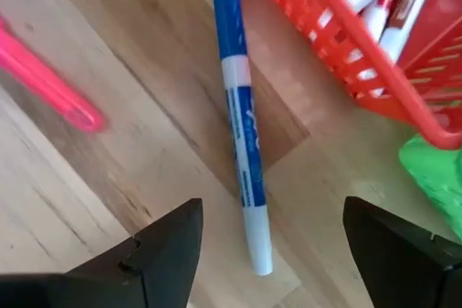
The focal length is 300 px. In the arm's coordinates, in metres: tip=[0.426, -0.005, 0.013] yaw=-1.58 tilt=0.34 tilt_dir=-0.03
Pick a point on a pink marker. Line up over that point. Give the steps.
Pink marker: at (25, 61)
Spot straight below the gripper: (272, 198)
Error right in the image ≈ -0.097 m
Error up in the image ≈ 0.055 m
Image right, in the arm's axes = (cos(yaw), sin(yaw)) = (cos(-1.58), sin(-1.58)) = (-0.009, -1.000)
Image up, in the arm's axes = (-sin(yaw), cos(yaw)) = (1.000, -0.009)
Move = error right × image right + error up × image up = -0.097 × (-0.009, -1.000) + 0.055 × (1.000, -0.009) = (0.056, 0.097) m
Goal = tip + move = (0.426, -0.005) + (0.056, 0.097) = (0.482, 0.092) m
Distance to move = √(0.056² + 0.097²) = 0.112 m
Already lined up (within 0.02 m)? 0.112 ≥ 0.02, so no
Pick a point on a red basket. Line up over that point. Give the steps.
Red basket: at (381, 57)
Spot straight below the gripper: (272, 198)
Error right in the image ≈ 0.022 m
Error up in the image ≈ 0.043 m
Image right, in the arm's axes = (cos(yaw), sin(yaw)) = (cos(-1.58), sin(-1.58)) = (-0.009, -1.000)
Image up, in the arm's axes = (-sin(yaw), cos(yaw)) = (1.000, -0.009)
Move = error right × image right + error up × image up = 0.022 × (-0.009, -1.000) + 0.043 × (1.000, -0.009) = (0.043, -0.022) m
Goal = tip + move = (0.426, -0.005) + (0.043, -0.022) = (0.469, -0.027) m
Distance to move = √(0.043² + (-0.022)²) = 0.048 m
Already lined up (within 0.02 m)? 0.048 ≥ 0.02, so no
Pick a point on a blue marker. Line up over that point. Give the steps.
Blue marker: at (243, 150)
Spot straight below the gripper: (272, 198)
Error right in the image ≈ -0.013 m
Error up in the image ≈ 0.021 m
Image right, in the arm's axes = (cos(yaw), sin(yaw)) = (cos(-1.58), sin(-1.58)) = (-0.009, -1.000)
Image up, in the arm's axes = (-sin(yaw), cos(yaw)) = (1.000, -0.009)
Move = error right × image right + error up × image up = -0.013 × (-0.009, -1.000) + 0.021 × (1.000, -0.009) = (0.021, 0.013) m
Goal = tip + move = (0.426, -0.005) + (0.021, 0.013) = (0.447, 0.008) m
Distance to move = √(0.021² + 0.013²) = 0.025 m
Already lined up (within 0.02 m)? 0.025 ≥ 0.02, so no
